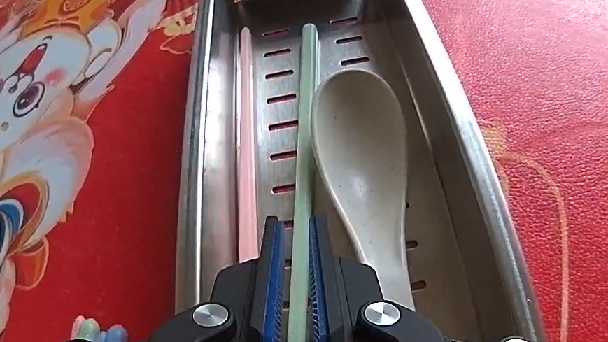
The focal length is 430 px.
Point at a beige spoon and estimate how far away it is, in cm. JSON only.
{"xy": [357, 126], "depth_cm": 16.5}
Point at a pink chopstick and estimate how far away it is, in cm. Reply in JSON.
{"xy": [246, 140], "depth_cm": 18.9}
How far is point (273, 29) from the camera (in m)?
0.234
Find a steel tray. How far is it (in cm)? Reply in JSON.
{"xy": [469, 140], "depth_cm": 12.5}
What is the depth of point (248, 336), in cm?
7.5
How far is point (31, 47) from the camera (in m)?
0.288
